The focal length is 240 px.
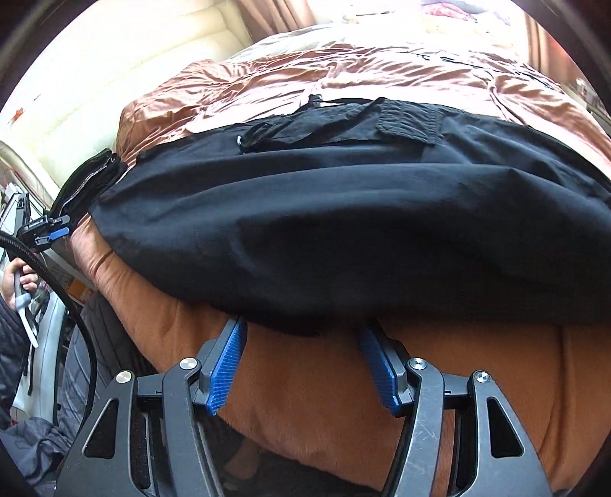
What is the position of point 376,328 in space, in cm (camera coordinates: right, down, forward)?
(3.3, 3.0, 10.4)

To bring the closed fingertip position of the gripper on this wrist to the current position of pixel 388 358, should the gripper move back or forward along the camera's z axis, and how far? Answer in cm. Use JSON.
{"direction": "back", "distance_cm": 4.8}

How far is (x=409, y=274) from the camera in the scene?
0.320 ft

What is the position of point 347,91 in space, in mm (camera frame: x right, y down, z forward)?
(76, -301, 346)

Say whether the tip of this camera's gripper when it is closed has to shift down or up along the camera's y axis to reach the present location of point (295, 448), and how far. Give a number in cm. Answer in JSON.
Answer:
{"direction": "down", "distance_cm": 5.7}

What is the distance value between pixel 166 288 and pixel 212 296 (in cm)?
5.5

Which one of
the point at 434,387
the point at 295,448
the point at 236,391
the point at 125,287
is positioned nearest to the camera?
the point at 434,387

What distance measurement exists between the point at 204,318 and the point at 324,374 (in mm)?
86

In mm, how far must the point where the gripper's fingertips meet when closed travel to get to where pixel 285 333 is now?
12

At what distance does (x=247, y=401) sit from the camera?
0.385 feet

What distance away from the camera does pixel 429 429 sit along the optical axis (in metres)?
0.046

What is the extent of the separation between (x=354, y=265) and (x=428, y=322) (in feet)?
0.161

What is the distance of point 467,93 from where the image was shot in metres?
0.255

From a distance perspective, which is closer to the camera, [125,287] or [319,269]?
[319,269]

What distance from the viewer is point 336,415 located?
101 mm

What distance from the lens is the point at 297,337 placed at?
0.129 m

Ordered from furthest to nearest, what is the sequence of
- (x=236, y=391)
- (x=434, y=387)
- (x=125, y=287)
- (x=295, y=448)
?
(x=125, y=287) → (x=236, y=391) → (x=295, y=448) → (x=434, y=387)

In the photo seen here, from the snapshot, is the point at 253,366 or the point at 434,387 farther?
the point at 253,366

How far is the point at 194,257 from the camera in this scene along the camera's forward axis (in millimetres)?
134

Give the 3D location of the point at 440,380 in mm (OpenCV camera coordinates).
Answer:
(46, 40, 64)

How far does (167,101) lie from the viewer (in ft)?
2.029

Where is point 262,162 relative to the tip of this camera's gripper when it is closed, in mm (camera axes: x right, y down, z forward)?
(-38, -124, 69)

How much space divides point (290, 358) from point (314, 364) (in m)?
0.014

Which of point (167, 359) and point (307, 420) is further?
point (167, 359)

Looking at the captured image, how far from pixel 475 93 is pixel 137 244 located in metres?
0.518

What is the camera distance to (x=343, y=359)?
117 mm

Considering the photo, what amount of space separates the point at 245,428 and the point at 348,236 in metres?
0.116
